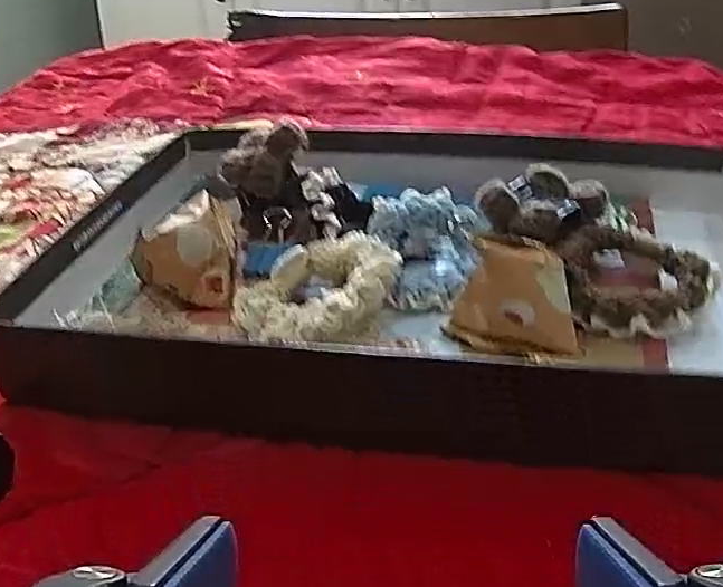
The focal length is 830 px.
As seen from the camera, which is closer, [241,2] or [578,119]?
[578,119]

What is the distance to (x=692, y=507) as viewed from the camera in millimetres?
251

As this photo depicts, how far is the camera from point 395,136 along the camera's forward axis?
46.0cm

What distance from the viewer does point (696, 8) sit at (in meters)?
1.344

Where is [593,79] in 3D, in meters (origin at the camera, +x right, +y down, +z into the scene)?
(0.183, -0.172, 0.631)

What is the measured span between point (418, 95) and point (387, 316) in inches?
12.03

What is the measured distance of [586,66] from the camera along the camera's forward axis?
648mm

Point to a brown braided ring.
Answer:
[648, 279]

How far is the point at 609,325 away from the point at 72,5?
2.316 m

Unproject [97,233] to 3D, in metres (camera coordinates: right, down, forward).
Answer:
(-0.132, -0.031, 0.402)

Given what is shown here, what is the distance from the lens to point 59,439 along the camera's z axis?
30.7 centimetres

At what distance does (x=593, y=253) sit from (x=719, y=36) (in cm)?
120.8

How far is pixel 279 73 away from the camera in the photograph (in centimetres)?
69.7

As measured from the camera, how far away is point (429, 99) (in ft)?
1.989

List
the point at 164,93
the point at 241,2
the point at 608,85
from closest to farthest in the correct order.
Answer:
the point at 608,85, the point at 164,93, the point at 241,2

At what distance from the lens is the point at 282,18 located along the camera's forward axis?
0.935 m

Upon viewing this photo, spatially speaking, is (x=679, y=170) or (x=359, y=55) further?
(x=359, y=55)

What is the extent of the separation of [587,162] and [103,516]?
0.306 meters
